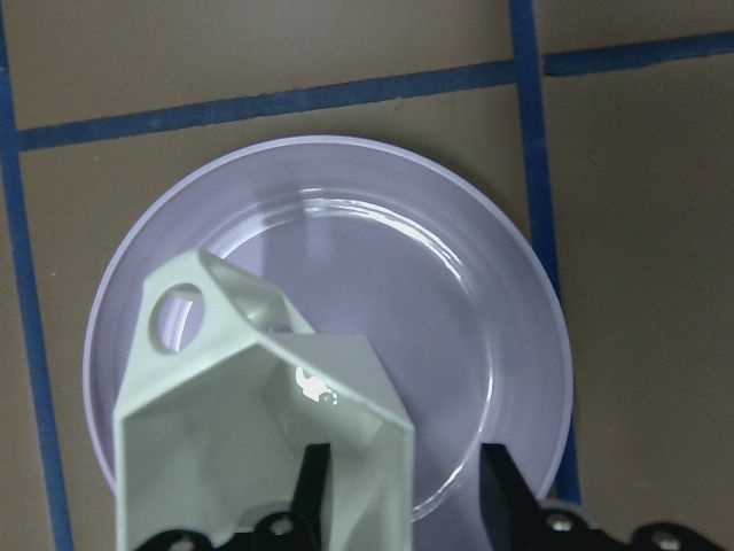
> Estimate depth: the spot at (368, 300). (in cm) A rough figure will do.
23
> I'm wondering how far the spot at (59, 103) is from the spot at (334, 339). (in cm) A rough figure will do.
17
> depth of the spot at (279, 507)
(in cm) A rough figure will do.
21
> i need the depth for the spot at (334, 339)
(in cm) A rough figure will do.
21
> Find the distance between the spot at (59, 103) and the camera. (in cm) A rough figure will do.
24
